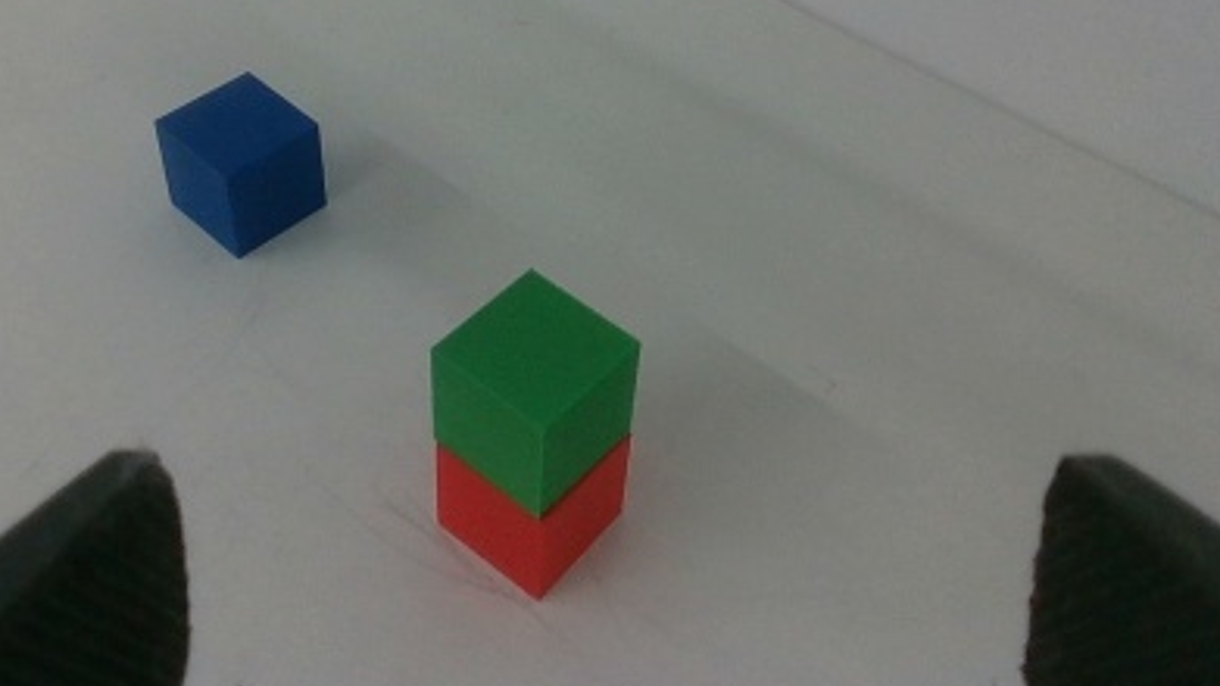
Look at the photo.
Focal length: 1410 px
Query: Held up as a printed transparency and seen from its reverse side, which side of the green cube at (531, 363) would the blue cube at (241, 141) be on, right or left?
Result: right
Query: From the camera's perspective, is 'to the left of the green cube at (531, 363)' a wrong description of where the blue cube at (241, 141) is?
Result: no
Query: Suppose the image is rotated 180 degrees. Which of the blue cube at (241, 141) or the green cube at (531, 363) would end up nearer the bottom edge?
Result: the blue cube
